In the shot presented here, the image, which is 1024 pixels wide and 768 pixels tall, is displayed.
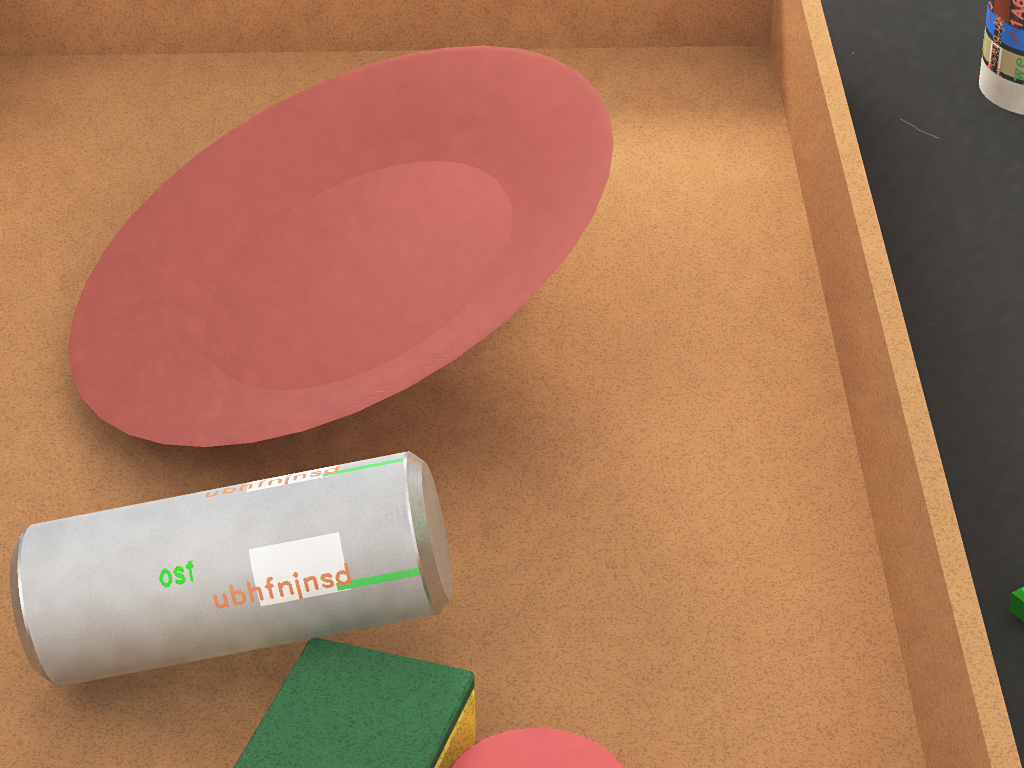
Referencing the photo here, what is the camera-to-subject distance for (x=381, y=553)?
737mm

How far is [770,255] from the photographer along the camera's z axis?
0.999 m

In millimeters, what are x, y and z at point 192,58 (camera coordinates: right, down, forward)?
(-154, -157, 1148)

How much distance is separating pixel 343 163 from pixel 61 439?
173mm

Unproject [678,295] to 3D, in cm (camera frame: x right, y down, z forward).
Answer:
(6.8, -3.6, 97.5)

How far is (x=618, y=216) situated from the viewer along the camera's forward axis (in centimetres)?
102.6

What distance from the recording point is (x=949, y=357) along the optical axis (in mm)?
942

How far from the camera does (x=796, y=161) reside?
41.63 inches

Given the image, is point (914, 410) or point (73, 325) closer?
point (914, 410)

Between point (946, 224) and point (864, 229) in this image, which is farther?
point (946, 224)

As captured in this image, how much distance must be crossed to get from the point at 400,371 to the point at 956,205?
11.98 inches

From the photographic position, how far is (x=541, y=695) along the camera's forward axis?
2.563ft

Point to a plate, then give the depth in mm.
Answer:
[340, 246], 944 mm

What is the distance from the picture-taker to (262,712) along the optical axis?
0.776 metres

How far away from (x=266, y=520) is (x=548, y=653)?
11.4cm

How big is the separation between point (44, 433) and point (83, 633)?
172mm

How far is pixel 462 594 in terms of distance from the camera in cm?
82.3

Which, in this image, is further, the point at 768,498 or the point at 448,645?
the point at 768,498
